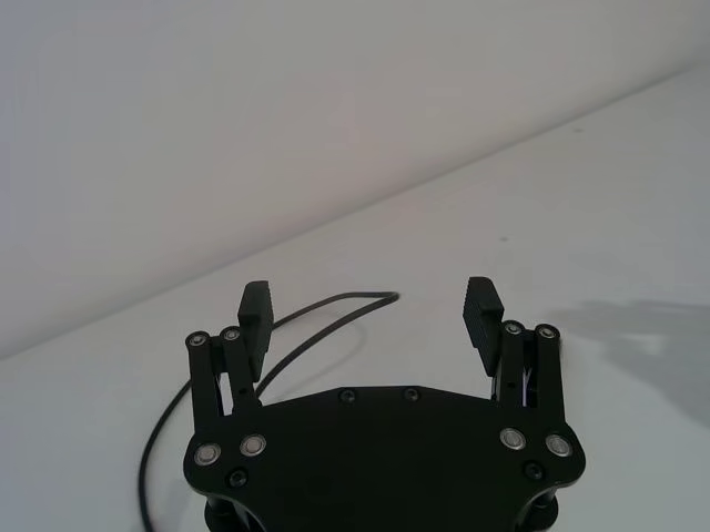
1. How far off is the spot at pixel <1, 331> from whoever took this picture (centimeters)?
46.8 cm
